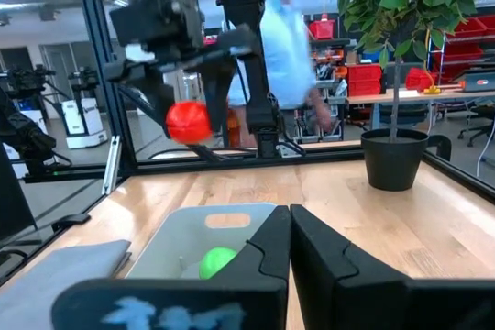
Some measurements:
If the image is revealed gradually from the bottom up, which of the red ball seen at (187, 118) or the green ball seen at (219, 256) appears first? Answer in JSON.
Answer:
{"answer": "the green ball"}
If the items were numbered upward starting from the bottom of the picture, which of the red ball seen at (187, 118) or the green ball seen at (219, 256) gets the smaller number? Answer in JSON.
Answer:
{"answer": "the green ball"}
